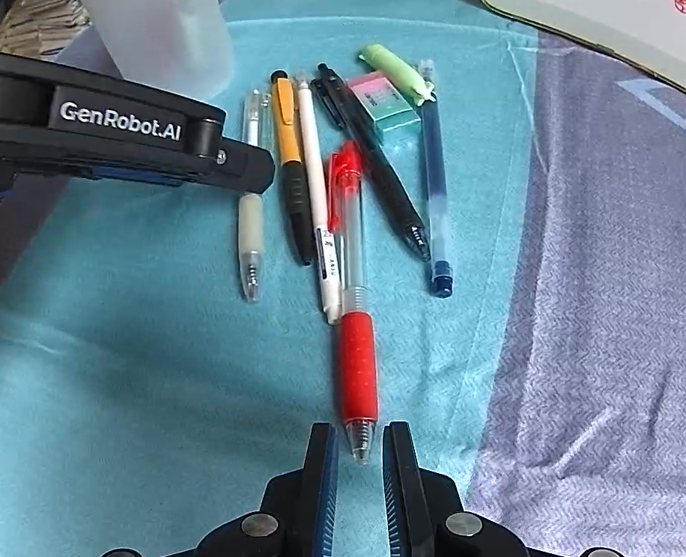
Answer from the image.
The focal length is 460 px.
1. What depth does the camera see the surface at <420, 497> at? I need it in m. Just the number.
0.08
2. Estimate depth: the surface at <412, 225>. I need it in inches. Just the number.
7
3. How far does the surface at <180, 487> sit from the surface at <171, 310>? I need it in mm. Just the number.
72
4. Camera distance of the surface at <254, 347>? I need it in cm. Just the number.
17
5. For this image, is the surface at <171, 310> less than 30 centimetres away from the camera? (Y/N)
Y
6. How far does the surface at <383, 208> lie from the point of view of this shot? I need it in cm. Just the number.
19
